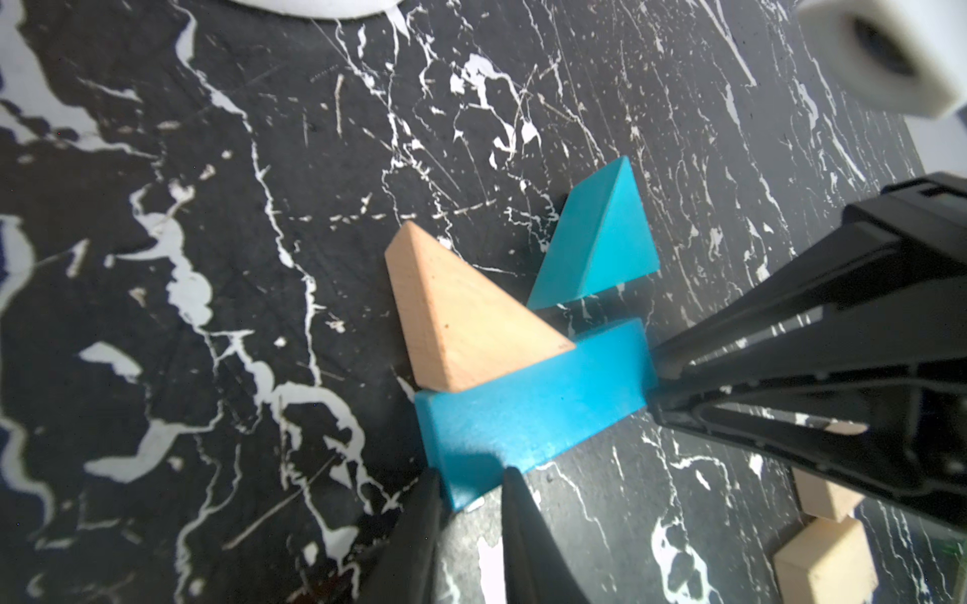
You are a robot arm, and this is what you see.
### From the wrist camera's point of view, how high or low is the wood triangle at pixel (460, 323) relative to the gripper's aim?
Up by 43 millimeters

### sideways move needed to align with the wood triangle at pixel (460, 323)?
Left by 3 millimeters

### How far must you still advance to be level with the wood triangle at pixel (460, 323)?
About 12 millimeters

